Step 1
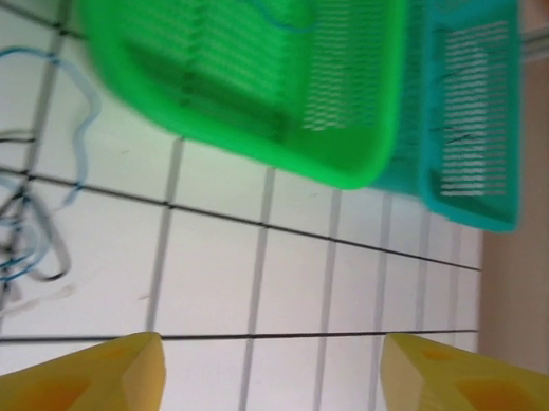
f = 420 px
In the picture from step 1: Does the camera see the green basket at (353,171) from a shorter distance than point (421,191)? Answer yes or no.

yes

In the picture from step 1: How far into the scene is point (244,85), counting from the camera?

15 inches

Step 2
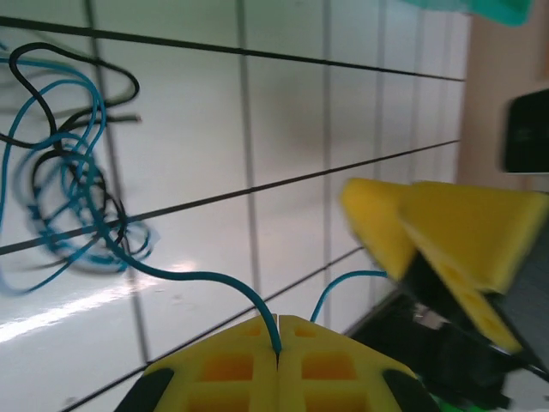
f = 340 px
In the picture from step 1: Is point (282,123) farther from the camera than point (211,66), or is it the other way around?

point (282,123)

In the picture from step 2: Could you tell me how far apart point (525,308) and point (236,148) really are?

8 inches

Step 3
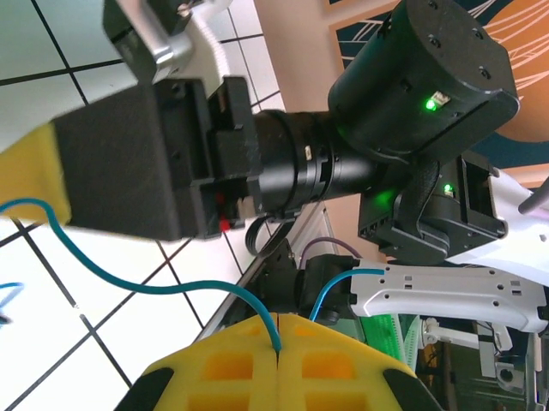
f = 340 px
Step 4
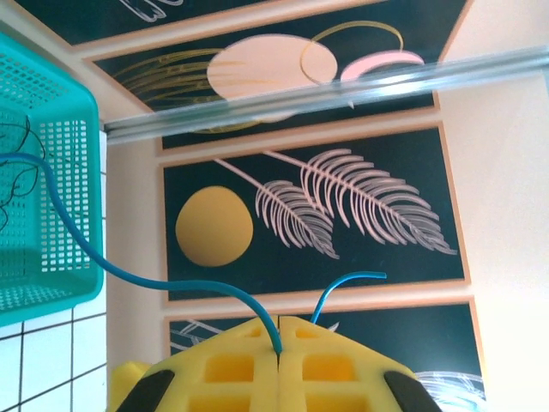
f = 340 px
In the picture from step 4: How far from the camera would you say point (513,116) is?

26 inches

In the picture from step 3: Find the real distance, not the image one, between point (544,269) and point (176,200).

10 inches

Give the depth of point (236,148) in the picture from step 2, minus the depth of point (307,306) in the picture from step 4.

-17 inches

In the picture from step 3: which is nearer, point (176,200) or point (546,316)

point (176,200)

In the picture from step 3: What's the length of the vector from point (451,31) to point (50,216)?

7 inches

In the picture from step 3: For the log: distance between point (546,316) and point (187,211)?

15 inches

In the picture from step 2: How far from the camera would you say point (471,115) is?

24 inches

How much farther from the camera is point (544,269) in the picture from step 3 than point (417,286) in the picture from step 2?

2 inches

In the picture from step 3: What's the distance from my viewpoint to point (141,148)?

5 inches

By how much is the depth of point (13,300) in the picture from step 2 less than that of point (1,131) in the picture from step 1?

3 inches

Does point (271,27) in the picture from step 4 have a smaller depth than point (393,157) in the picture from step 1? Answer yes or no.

no

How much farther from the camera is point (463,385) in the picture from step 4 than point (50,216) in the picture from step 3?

20 inches

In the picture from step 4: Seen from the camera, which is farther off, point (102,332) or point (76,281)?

point (102,332)

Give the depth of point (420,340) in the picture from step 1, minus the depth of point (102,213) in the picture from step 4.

-19 inches

